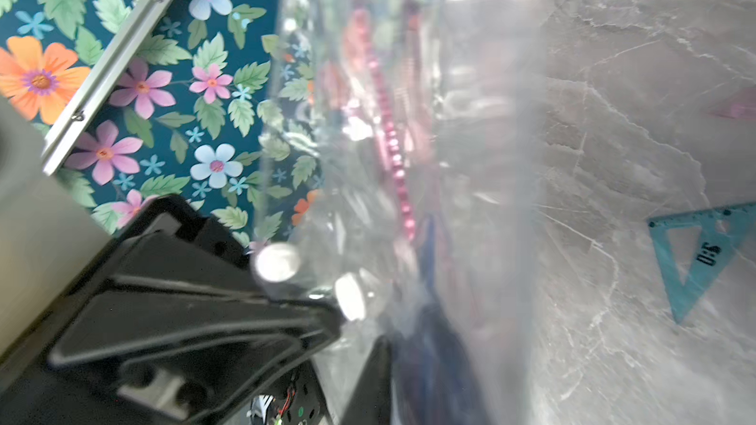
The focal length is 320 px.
**What is the Euclidean distance from the gripper fingertips to the teal triangular ruler @ (717, 244), in inches?**
11.0 inches

